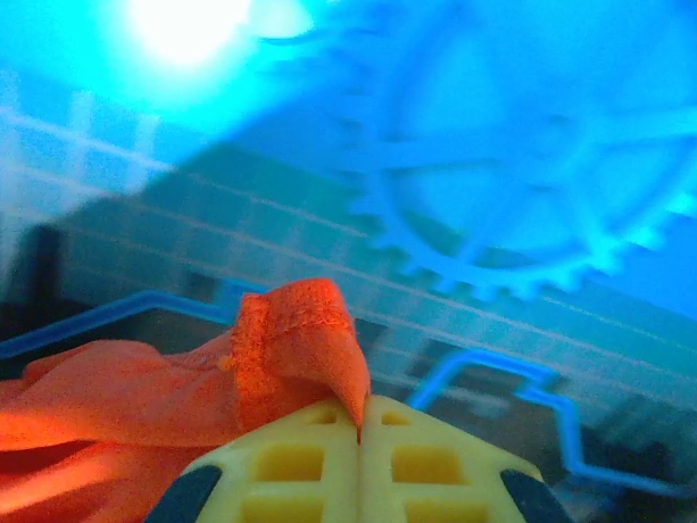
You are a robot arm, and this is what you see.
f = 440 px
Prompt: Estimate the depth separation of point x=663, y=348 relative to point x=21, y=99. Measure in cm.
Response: 17

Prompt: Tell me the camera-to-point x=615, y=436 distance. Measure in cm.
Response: 52

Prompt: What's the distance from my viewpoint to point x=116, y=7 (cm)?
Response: 23

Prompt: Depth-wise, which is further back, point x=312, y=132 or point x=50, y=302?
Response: point x=50, y=302

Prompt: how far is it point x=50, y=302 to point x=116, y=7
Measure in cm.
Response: 23

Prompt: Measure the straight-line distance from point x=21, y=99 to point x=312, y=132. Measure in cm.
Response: 17

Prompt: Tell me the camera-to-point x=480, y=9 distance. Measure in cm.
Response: 25

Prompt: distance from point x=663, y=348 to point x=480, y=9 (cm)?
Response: 38

